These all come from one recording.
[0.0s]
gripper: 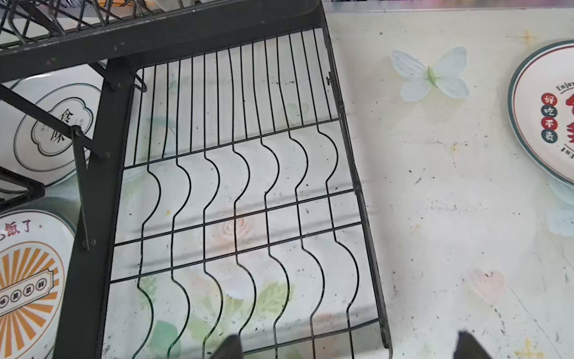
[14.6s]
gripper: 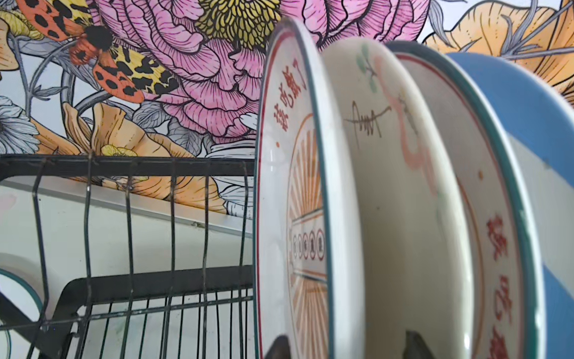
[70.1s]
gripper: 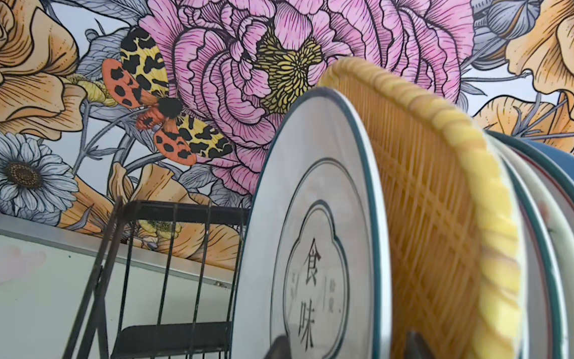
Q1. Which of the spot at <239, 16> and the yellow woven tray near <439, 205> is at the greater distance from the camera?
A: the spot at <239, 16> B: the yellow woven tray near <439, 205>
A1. A

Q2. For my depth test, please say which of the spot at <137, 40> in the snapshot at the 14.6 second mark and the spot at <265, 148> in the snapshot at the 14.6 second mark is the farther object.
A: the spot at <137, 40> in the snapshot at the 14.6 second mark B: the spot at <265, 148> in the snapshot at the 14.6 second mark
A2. A

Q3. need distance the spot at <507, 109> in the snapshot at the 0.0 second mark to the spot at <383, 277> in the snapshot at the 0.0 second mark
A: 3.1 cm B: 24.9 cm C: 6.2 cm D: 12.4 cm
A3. B

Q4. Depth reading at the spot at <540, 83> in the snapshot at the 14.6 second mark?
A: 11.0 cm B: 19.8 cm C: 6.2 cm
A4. A

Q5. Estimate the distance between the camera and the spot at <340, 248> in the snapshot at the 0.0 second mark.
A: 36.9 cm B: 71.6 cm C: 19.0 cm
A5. A

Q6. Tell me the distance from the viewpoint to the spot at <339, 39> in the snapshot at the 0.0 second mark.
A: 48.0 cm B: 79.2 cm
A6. A

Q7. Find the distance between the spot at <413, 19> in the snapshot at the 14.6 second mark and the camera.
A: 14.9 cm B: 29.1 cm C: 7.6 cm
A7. B

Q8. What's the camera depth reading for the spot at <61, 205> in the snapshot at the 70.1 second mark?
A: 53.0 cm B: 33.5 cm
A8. A

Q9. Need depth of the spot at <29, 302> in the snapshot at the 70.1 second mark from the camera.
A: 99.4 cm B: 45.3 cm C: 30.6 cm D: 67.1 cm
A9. B

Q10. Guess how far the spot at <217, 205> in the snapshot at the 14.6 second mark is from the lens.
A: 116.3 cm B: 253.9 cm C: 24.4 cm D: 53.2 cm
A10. D

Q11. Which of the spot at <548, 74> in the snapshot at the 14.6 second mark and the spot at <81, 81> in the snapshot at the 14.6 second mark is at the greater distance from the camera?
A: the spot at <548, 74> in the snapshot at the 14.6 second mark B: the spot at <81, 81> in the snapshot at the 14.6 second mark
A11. B

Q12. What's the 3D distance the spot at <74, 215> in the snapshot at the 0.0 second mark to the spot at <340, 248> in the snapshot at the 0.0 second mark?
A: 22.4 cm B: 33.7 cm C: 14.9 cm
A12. B

